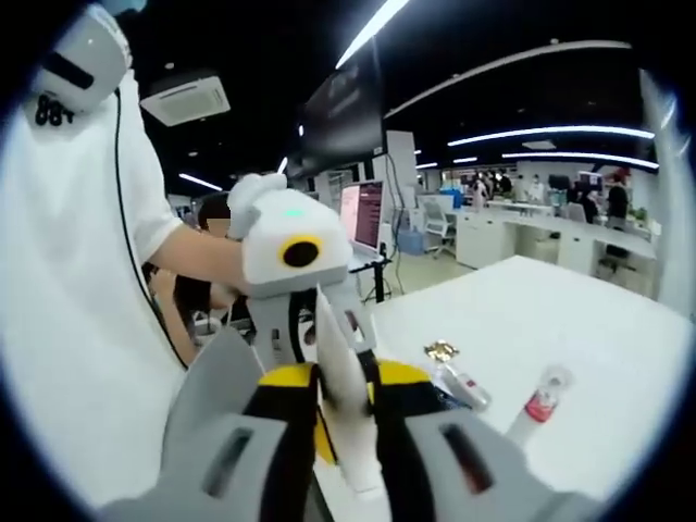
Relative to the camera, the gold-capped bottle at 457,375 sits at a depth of 32.8 cm.
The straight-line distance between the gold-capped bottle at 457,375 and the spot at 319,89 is 98.3 cm.
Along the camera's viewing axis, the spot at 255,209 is 13.6 cm out.
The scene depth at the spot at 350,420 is 9.0 cm.
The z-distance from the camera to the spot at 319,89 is 69.8 cm.
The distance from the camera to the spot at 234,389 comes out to 26.3 cm.
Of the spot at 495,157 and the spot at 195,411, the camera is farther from the spot at 495,157.
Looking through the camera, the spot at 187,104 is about 168.5 cm away.
